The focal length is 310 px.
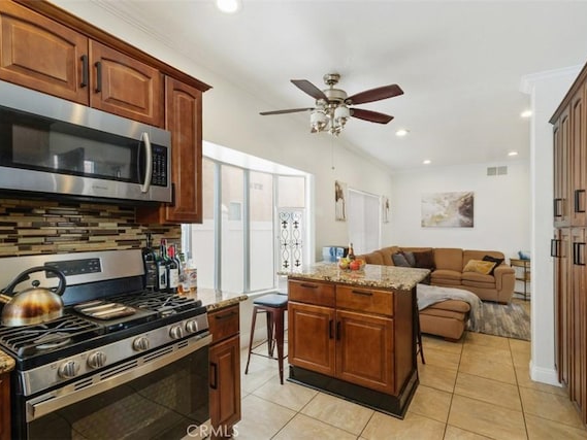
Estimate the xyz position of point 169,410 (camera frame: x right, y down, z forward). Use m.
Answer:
(-0.59, 0.90, 1.49)

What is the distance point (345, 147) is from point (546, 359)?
3639 millimetres

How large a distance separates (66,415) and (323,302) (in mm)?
1701

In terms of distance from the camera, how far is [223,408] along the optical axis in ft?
6.06

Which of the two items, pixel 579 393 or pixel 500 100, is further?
pixel 500 100

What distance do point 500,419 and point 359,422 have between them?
38.9 inches

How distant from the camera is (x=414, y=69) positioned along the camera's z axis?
2.67m

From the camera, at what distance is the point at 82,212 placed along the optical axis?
179 centimetres

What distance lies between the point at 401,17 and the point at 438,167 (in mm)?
5713

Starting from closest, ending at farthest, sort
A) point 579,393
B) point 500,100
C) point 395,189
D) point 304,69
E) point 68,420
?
point 68,420 < point 579,393 < point 304,69 < point 500,100 < point 395,189

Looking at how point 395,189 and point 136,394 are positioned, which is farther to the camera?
point 395,189

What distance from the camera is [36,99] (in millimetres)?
1359

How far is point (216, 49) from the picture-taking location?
7.85ft

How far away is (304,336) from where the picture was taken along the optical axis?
8.47ft

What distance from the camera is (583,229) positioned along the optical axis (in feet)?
5.87

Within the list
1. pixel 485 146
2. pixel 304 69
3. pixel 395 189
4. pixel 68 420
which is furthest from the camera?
pixel 395 189

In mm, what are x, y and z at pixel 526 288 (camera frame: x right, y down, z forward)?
(4419, 1291, 5912)

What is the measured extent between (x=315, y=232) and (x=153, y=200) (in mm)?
2725

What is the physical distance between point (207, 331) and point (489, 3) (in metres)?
2.51

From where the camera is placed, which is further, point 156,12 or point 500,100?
point 500,100

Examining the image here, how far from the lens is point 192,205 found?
2.12 meters

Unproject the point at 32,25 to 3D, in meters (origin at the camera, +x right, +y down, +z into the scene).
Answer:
(-1.13, -0.85, 1.37)

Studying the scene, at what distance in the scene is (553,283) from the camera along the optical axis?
103 inches
